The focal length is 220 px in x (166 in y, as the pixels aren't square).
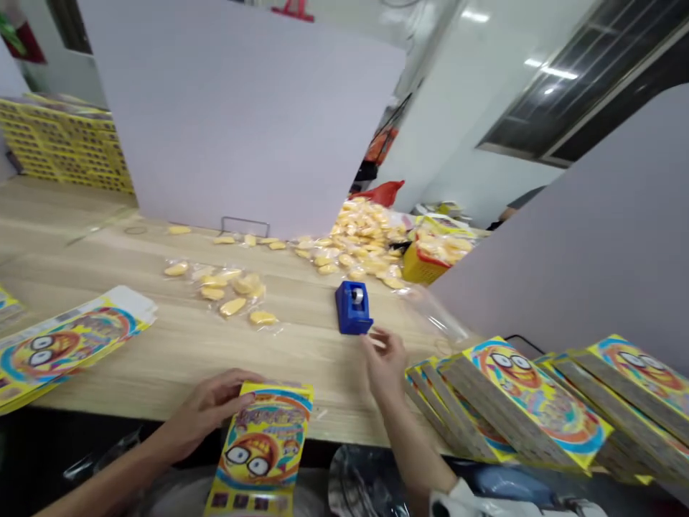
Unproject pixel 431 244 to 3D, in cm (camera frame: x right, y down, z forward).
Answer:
(23.6, -5.2, 67.0)

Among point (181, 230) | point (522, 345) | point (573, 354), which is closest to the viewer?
point (573, 354)

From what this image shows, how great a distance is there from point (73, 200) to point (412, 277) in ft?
3.69

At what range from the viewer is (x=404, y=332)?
0.58 m

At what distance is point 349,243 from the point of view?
2.529 feet

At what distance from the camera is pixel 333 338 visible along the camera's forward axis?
478 mm

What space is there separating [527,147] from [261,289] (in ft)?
9.05

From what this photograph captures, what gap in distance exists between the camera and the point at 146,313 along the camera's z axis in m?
0.37

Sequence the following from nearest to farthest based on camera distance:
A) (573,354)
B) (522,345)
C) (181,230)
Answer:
1. (573,354)
2. (522,345)
3. (181,230)

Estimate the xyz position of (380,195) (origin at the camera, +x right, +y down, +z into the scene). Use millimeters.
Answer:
(191, -471, 1305)

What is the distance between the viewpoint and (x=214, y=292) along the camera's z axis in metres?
0.46

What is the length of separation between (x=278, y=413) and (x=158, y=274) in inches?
17.09

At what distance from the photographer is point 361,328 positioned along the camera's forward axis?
471 mm

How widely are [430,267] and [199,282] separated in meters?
0.60

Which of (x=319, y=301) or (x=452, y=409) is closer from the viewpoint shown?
(x=452, y=409)

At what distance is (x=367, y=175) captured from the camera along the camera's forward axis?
5.623 feet

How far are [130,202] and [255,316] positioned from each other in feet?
2.41

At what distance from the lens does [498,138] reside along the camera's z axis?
203.0cm

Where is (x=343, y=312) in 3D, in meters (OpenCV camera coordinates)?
(-0.005, 0.161, 0.510)

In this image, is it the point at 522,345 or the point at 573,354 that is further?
the point at 522,345

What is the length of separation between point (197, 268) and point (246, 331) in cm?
24.6

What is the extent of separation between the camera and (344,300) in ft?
1.73

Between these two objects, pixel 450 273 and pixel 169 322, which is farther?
pixel 450 273
